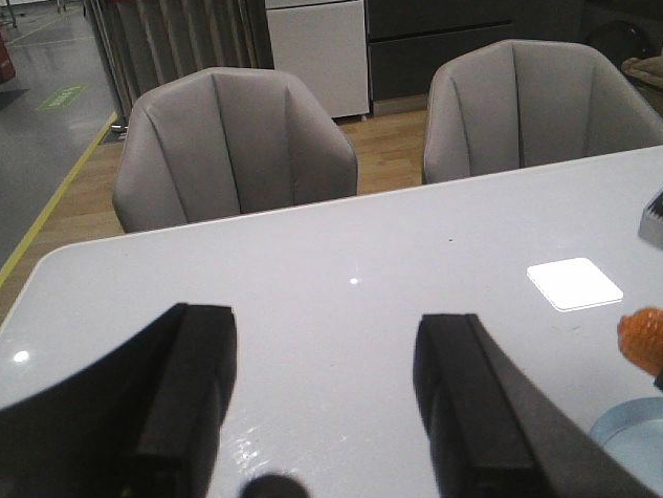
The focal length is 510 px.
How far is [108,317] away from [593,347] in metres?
0.587

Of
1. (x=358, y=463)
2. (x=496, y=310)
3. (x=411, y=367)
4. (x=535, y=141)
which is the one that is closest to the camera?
(x=358, y=463)

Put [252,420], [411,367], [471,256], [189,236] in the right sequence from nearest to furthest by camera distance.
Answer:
[252,420]
[411,367]
[471,256]
[189,236]

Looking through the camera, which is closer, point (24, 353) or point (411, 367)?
point (411, 367)

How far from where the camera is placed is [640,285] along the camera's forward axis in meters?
0.632

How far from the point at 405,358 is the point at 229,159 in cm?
73.5

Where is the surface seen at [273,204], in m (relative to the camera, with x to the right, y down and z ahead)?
(-0.132, -0.101, 1.172)

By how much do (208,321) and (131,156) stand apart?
1014 millimetres

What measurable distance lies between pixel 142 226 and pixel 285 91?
41.5cm

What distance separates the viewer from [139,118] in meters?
1.058

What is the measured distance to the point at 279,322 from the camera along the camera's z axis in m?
0.643

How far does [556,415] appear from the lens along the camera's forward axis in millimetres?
81

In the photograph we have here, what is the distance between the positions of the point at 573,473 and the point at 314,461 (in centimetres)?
44.2

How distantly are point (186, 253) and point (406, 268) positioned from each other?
342 mm

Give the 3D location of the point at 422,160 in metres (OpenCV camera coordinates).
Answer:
(0.183, -0.177, 1.027)

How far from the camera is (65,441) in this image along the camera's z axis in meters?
0.067

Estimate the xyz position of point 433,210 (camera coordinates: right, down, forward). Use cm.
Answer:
(16.7, -6.4, 84.0)

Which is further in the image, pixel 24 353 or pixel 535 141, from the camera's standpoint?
pixel 535 141

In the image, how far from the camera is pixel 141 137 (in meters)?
1.046

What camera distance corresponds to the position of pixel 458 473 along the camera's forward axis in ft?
0.261

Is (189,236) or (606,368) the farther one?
(189,236)

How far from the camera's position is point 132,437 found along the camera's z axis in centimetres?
7.7

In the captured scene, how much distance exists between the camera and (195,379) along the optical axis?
90mm
